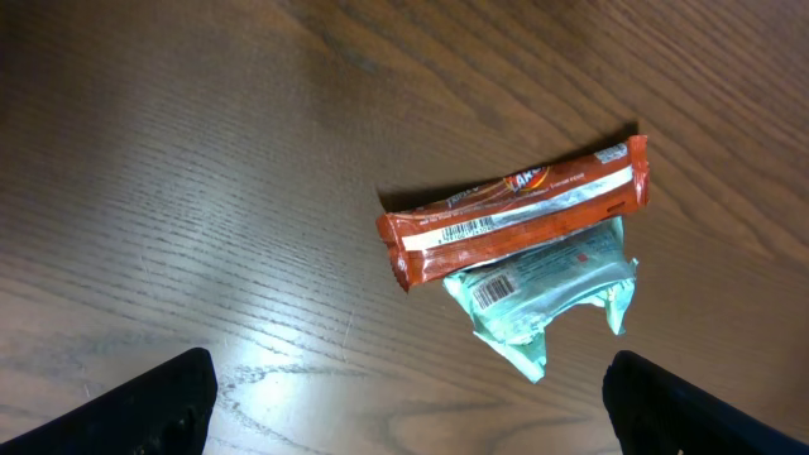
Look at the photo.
To reach the packet at x=515, y=292, the hand has to go right.
The packet at x=515, y=292 is at a depth of 245 millimeters.
